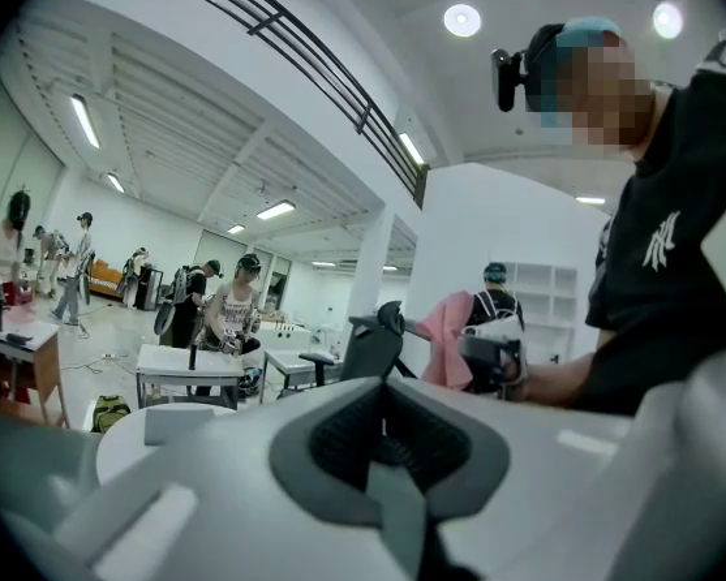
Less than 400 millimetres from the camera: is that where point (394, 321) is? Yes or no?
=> No.
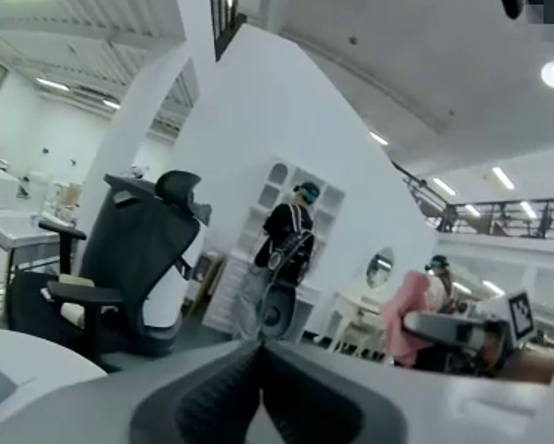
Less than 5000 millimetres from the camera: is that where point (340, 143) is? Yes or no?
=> Yes.
